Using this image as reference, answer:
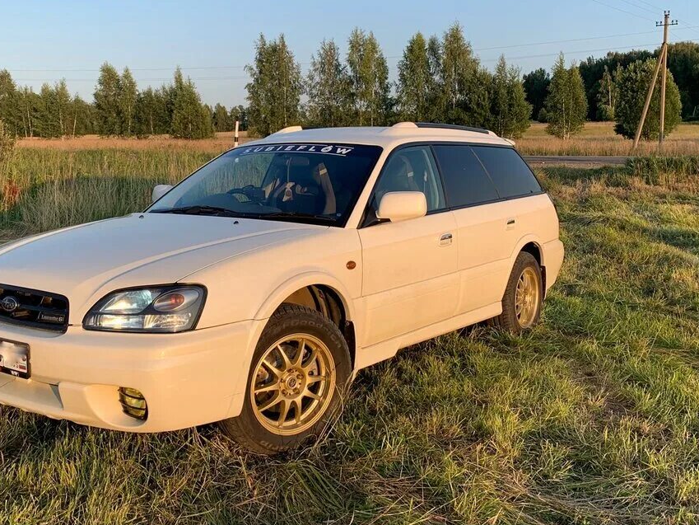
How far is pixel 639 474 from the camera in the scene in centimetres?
329

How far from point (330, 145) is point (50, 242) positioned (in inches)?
73.4

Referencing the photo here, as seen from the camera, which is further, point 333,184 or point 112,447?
point 333,184

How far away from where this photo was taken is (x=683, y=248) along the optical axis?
924 centimetres

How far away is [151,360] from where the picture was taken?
8.95ft

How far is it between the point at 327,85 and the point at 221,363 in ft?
154

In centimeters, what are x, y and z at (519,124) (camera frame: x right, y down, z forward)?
(1169, -953, 4605)

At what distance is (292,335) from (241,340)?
0.35 meters

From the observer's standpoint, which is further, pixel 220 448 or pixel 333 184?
pixel 333 184

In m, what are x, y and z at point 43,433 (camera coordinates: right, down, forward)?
(-1.58, 0.88, 3.37)

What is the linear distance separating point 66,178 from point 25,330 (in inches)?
401

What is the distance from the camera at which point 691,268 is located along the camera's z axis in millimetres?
7859

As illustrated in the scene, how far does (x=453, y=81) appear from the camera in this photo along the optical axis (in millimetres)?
47958

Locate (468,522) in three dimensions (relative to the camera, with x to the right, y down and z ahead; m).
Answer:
(0.48, 1.07, 2.79)

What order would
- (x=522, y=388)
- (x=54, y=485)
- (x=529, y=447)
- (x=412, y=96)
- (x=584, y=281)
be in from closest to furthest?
(x=54, y=485) < (x=529, y=447) < (x=522, y=388) < (x=584, y=281) < (x=412, y=96)

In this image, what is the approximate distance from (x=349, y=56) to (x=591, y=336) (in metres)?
44.9

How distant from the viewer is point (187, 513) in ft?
9.07

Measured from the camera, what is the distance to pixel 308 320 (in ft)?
10.9

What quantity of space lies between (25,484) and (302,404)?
133 cm

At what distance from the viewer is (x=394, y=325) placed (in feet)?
13.3

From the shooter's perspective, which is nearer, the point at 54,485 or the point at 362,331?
the point at 54,485

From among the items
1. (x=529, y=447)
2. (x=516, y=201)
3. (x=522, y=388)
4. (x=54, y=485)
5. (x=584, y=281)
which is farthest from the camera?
(x=584, y=281)

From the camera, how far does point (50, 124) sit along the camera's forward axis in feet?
199
